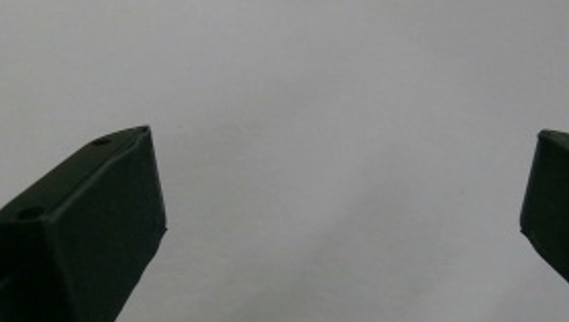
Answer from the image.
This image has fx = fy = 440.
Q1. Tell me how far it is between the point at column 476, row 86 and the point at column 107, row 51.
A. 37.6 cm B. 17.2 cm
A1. B

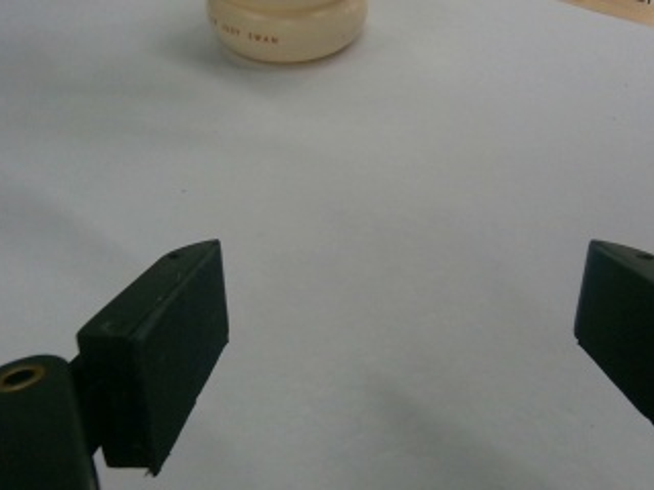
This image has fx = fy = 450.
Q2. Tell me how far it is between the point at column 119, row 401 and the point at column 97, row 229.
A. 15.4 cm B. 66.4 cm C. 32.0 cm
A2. A

